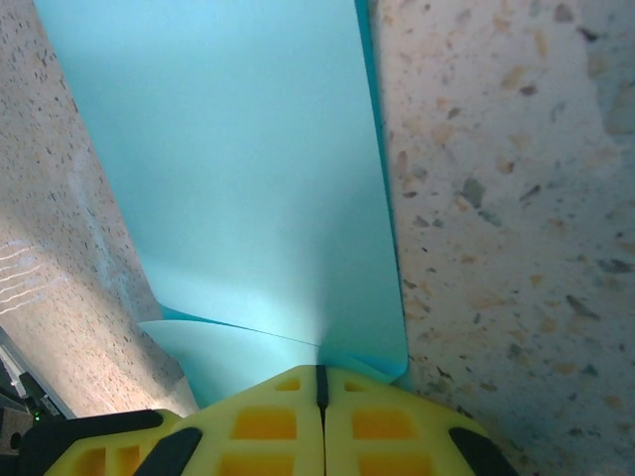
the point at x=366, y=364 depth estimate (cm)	8.3
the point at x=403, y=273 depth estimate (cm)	6.9
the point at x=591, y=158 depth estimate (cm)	4.5
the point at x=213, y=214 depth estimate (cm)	9.7
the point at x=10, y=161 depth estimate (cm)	20.2
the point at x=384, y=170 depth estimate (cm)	6.3
